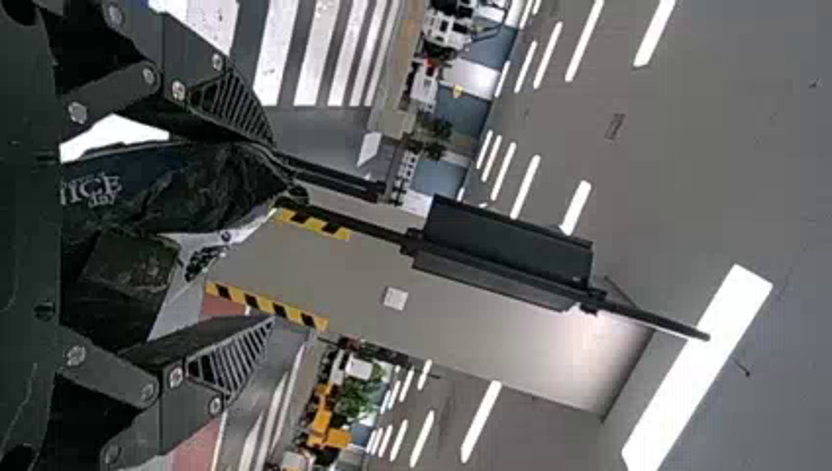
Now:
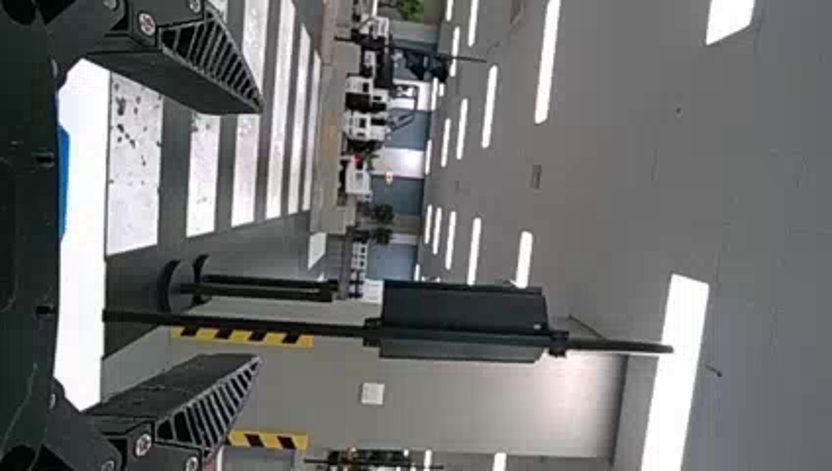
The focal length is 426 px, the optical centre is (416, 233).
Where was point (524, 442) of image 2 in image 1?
[524, 379]
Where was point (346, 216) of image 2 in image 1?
[404, 122]
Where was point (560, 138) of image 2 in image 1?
[655, 89]
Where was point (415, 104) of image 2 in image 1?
[503, 17]
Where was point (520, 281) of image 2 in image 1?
[566, 229]
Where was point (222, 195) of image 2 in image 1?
[290, 71]
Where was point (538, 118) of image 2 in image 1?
[638, 62]
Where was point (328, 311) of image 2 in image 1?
[371, 211]
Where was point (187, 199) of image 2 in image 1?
[256, 66]
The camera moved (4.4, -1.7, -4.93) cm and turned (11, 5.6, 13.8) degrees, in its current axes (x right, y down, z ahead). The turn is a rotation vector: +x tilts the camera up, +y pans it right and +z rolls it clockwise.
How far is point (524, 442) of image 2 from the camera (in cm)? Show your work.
Match in image 1: (524, 379)
Lens distortion: small
With the camera's turn undone = (524, 379) rotated by (-11, -5.6, -13.8) degrees = (531, 444)
Shift in x = 531 - 524 = 7 px, too small to triangulate
Depth by eye ~ 251.5 cm
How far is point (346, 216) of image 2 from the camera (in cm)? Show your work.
Match in image 1: (404, 122)
Lens distortion: small
With the camera's turn undone = (404, 122) rotated by (-11, -5.6, -13.8) degrees = (347, 216)
Shift in x = 347 - 346 = 1 px, too small to triangulate
Depth by eye ~ 696.4 cm
